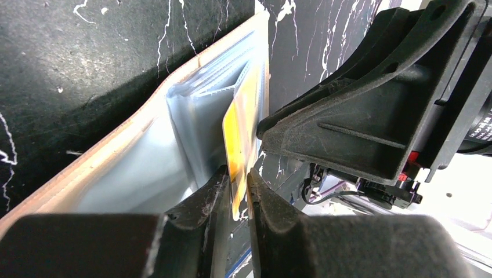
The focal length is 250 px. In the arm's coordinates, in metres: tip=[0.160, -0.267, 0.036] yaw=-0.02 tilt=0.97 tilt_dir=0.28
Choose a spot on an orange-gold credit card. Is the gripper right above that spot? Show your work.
Orange-gold credit card: pixel (241, 127)
Where the gripper would land: (237, 171)
Error right in the image ≈ 0.006 m
Error up in the image ≈ 0.026 m
Image right, in the arm's axes = (cos(yaw), sin(yaw)) = (cos(-0.02), sin(-0.02)) = (1.000, -0.020)
Image up, in the arm's axes = (-sin(yaw), cos(yaw)) = (0.020, 1.000)
Move = error right · image right + error up · image up = 0.006 · (1.000, -0.020) + 0.026 · (0.020, 1.000) = (0.007, 0.026) m
Target = tip + move = (0.160, -0.267) + (0.007, 0.026) = (0.167, -0.241) m
Length of the move = √(0.007² + 0.026²) = 0.027 m
Lined up (within 0.02 m)? 0.027 ≥ 0.02, so no
